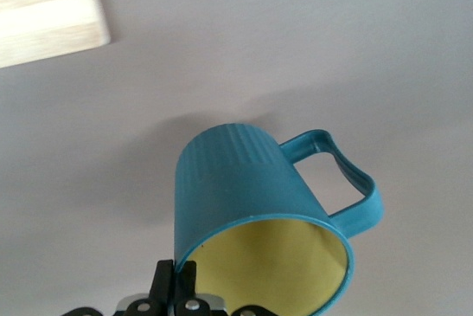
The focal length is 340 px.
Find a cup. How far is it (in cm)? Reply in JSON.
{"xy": [266, 248], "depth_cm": 20.5}
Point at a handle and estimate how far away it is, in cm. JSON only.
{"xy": [361, 216], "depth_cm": 16.1}
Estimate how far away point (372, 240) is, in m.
0.343
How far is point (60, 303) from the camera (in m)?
0.364
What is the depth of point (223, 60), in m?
0.265
